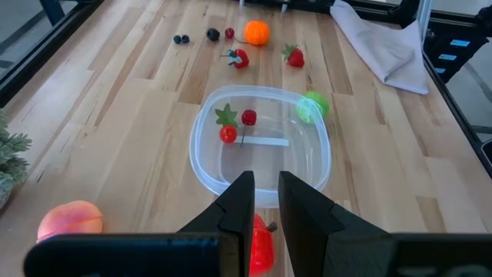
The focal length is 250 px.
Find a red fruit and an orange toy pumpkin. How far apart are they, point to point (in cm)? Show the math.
Red fruit: at (293, 53), depth ~ 46.9 cm
Orange toy pumpkin: at (255, 31), depth ~ 48.9 cm
Difference across the image ~ 8.6 cm
Depth difference = 48.9 - 46.9 = 2.0 cm
Distance = sqrt(difference across the image**2 + depth difference**2) = sqrt(8.6**2 + 2.0**2) = 8.8 cm
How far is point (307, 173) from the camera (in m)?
0.34
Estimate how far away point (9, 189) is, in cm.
22.0
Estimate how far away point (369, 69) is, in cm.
49.9
